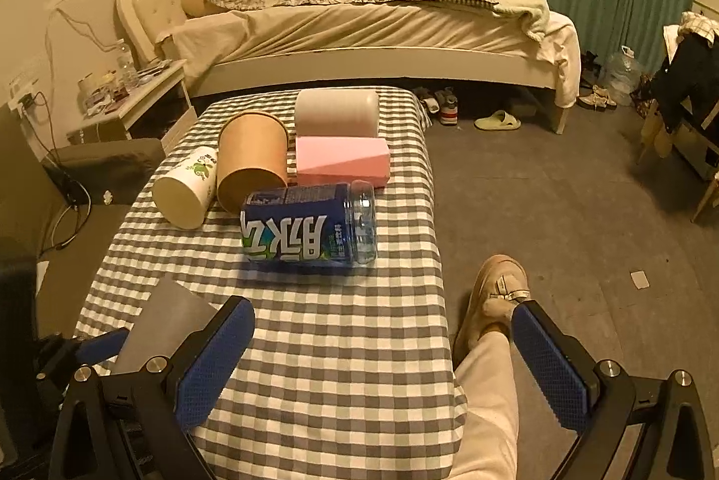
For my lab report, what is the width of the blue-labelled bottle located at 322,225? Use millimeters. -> 62 mm
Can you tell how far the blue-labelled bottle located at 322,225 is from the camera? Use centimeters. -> 22.8 cm
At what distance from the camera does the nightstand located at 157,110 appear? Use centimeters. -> 104.6 cm
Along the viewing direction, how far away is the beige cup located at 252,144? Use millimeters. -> 279 mm
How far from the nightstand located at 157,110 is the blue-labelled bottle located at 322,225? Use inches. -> 52.7 in
